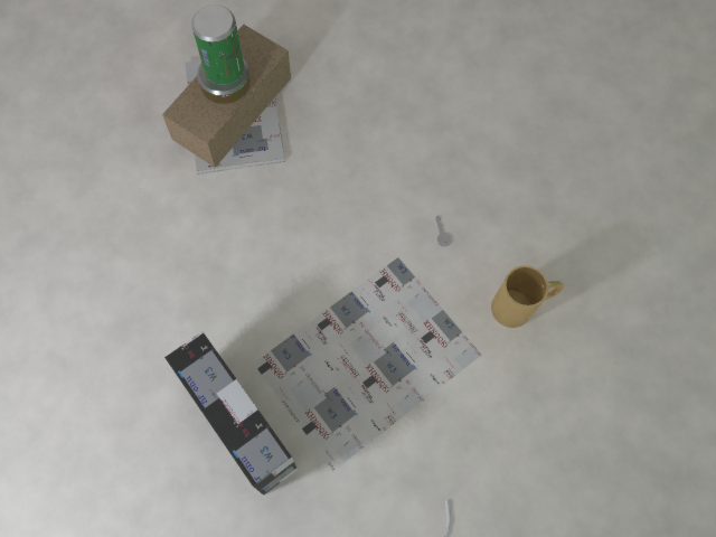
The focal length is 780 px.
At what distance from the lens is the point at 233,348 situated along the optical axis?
1.249 m

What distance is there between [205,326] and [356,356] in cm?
24.9

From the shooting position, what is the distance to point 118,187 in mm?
1344

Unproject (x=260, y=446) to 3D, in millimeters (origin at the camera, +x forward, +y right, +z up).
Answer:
(1036, -130, -237)

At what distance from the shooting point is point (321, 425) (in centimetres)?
120.9

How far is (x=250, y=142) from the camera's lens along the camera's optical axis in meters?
1.364

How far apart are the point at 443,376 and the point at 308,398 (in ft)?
0.708

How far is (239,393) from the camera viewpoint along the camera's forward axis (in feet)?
3.479

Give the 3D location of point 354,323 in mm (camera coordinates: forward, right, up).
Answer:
(1267, -7, -90)

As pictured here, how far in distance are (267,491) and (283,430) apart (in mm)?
95

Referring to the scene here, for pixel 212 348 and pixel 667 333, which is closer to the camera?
pixel 212 348

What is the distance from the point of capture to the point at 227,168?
1357 mm

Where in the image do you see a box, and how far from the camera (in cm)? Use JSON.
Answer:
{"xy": [232, 414], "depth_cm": 105.0}

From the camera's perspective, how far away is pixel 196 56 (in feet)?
4.723

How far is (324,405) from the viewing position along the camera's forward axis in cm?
122.0

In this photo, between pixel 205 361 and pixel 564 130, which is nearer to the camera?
pixel 205 361

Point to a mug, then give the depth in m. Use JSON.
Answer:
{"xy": [524, 291], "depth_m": 1.275}

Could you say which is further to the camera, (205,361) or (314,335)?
(314,335)

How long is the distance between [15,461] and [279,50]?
0.787 m
